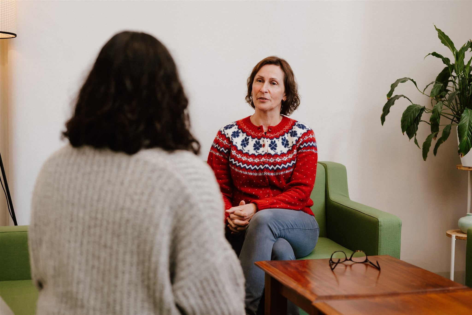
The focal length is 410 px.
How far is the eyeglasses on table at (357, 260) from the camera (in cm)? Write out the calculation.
Opposite edges: (328, 261), (378, 261)
Actual size ≈ 17.9 cm
Size in the image = 378 - 328 = 50 px
Distance = focal length * actual size / size in the image = 410 * 17.9 / 50 = 146.8 cm
